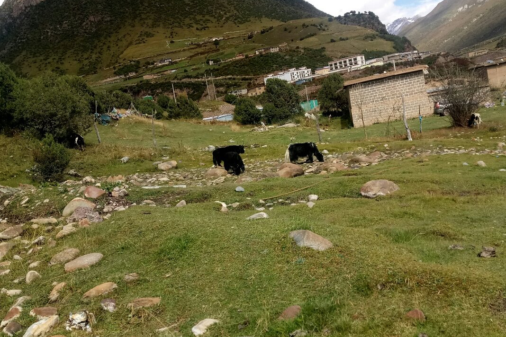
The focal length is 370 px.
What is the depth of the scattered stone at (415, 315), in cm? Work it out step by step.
Edge pixels: (405, 314), (425, 318)
Real size ≈ 18.7 cm
Apparent size = √((425 − 405)² + (318 − 314)²) = 20 px
Depth = focal length × real size ÷ apparent size = 370 × 18.7 ÷ 20 = 345.9 cm
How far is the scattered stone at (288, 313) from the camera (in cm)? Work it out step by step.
Edge pixels: (280, 320), (299, 305)
Real size ≈ 23.3 cm
Apparent size = √((299 − 280)² + (320 − 305)²) = 24 px
Depth = focal length × real size ÷ apparent size = 370 × 23.3 ÷ 24 = 359.2 cm
